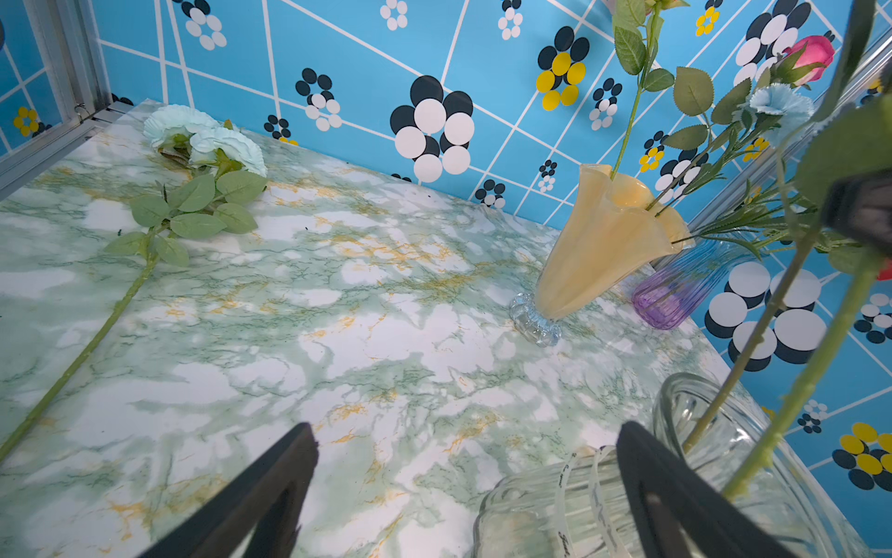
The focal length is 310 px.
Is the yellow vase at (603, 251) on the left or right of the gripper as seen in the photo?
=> Right
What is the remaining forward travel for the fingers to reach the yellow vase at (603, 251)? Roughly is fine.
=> 0.26 meters
